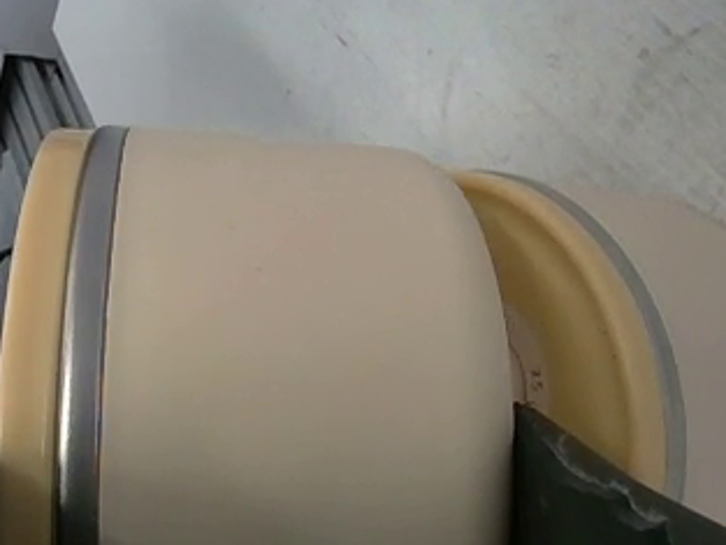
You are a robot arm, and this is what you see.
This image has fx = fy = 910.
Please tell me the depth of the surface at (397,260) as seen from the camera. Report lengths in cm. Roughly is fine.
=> 13 cm
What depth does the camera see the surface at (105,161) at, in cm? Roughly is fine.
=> 13 cm
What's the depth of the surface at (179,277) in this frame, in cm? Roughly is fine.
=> 12 cm
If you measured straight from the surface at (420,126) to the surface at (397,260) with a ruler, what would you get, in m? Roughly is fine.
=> 0.20 m
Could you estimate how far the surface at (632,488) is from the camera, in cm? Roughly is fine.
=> 11 cm
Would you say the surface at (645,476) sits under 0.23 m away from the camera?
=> yes
